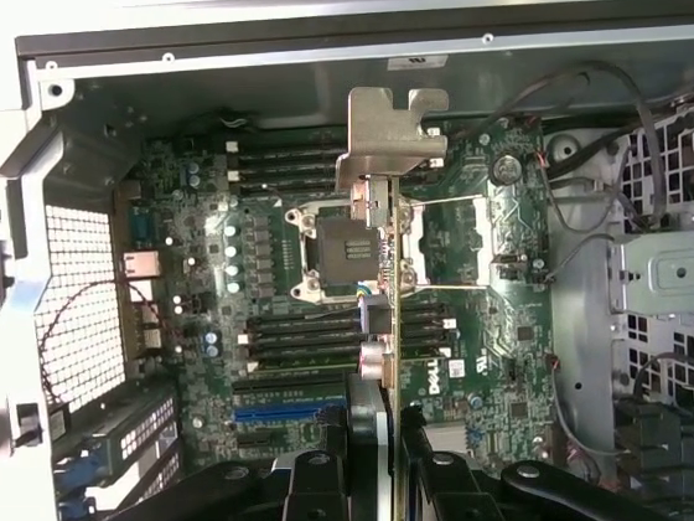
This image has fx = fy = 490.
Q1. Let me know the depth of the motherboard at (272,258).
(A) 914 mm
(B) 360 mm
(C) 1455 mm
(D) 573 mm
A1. B

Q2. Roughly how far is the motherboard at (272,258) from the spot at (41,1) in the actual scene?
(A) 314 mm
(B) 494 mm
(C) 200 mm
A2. C

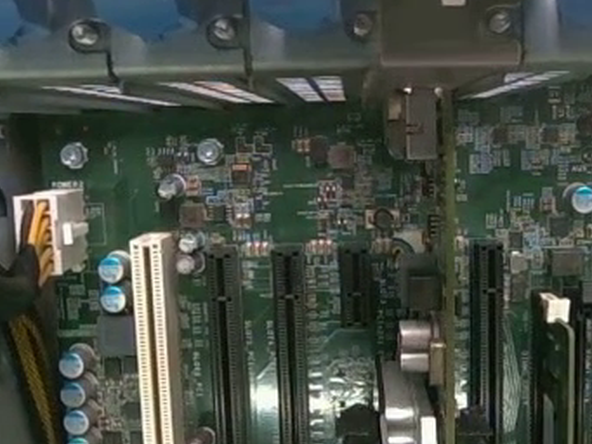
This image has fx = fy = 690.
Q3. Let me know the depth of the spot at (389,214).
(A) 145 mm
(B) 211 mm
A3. B

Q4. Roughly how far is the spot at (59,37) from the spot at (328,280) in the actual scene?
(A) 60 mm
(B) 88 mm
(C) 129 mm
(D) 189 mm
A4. C

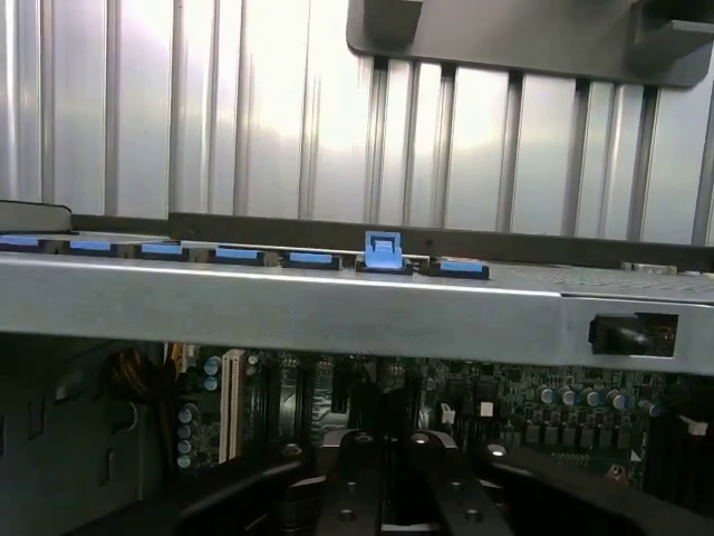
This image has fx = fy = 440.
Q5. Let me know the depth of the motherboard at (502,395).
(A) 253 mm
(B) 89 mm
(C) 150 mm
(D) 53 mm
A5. A

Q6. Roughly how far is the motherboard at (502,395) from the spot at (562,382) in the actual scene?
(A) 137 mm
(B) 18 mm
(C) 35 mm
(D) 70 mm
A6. C

